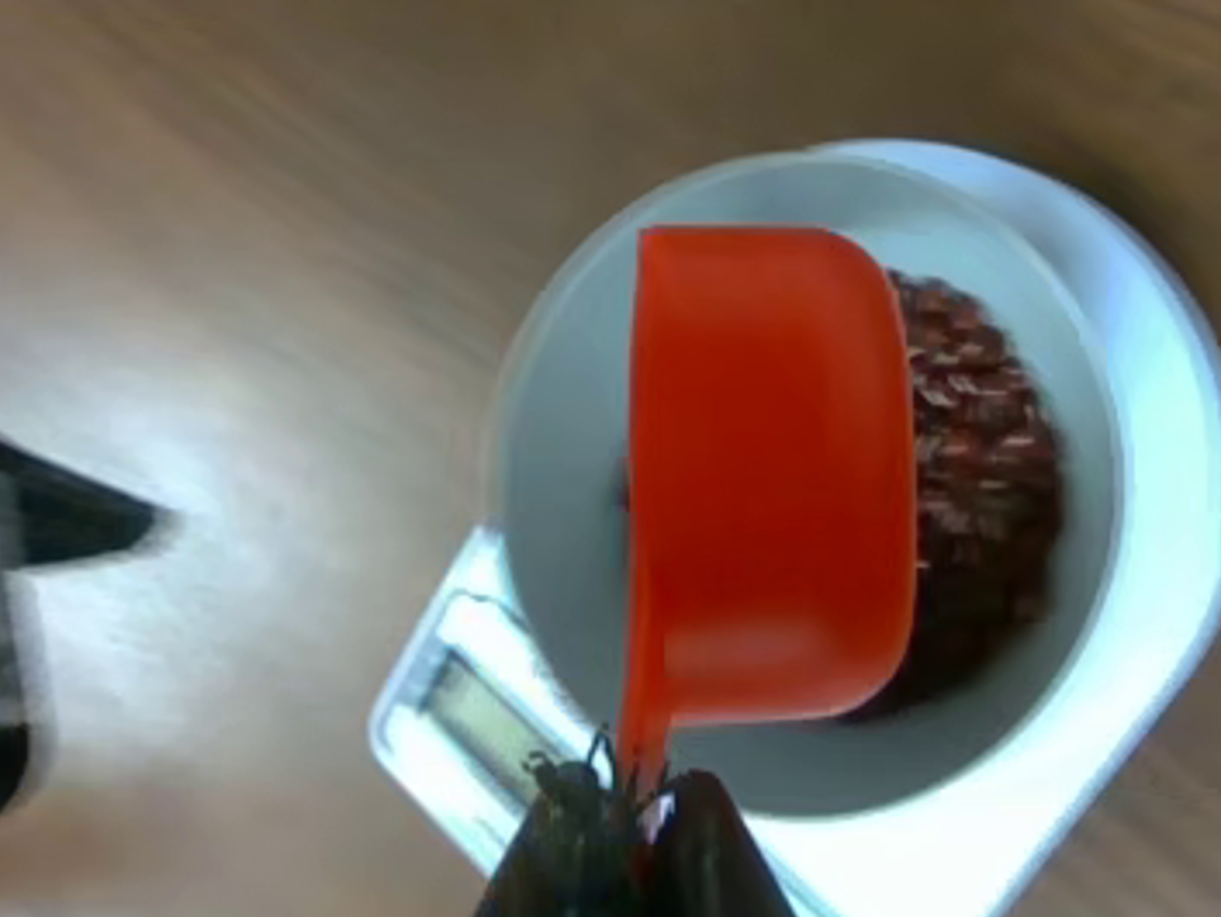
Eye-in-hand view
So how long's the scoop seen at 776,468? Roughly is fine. 2 in
